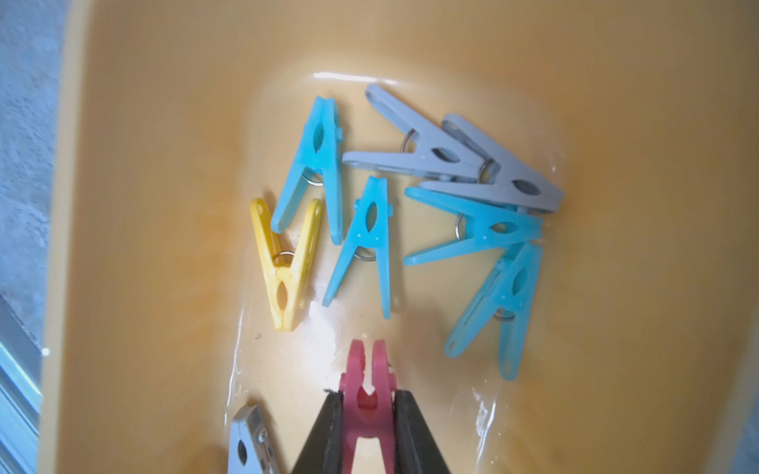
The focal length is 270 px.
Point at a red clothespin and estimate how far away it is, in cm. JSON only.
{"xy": [367, 410], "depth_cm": 8.6}
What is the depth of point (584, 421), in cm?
8.9
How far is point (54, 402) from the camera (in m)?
0.069
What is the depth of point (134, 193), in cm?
7.7
